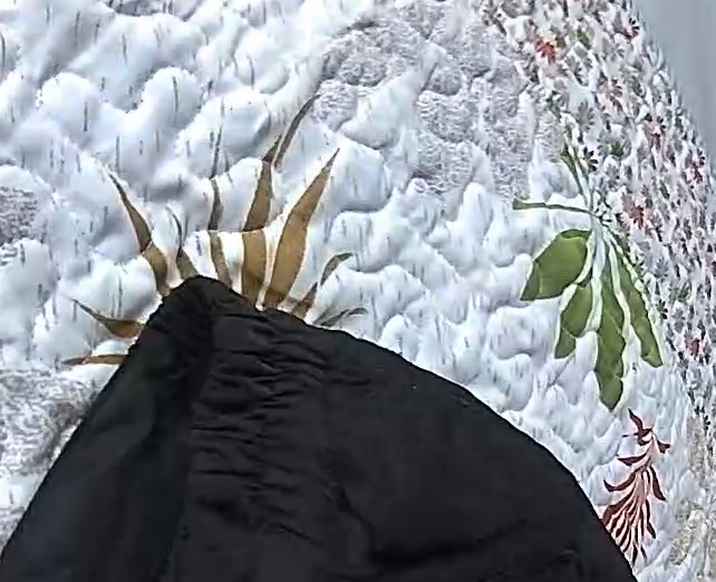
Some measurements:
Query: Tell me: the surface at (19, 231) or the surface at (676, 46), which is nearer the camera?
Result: the surface at (19, 231)
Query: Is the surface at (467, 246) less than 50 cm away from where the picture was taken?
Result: yes
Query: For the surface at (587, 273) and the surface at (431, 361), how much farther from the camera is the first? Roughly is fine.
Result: 6 cm
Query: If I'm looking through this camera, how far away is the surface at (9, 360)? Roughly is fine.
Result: 14 cm
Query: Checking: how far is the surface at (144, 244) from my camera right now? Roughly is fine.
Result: 17 cm
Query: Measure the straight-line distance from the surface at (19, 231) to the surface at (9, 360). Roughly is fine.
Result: 3 cm
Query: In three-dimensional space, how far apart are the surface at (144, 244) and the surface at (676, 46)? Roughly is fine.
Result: 40 cm
